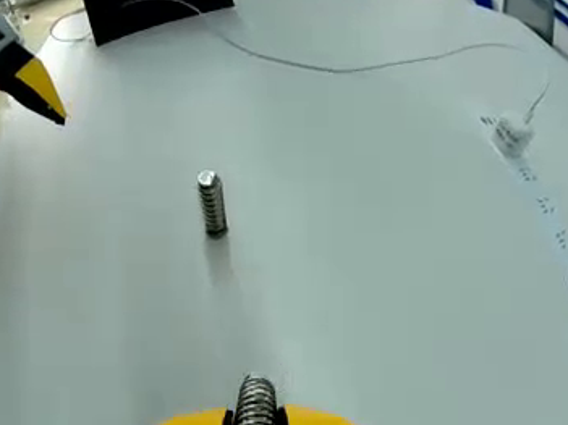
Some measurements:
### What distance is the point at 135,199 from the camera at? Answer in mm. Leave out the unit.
255

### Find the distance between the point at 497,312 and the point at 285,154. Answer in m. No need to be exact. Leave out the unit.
0.22

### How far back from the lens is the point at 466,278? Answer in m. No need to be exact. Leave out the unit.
0.24

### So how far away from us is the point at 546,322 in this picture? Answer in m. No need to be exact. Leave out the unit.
0.22

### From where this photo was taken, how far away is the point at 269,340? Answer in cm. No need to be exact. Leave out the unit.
20

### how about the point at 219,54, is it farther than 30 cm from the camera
Yes.

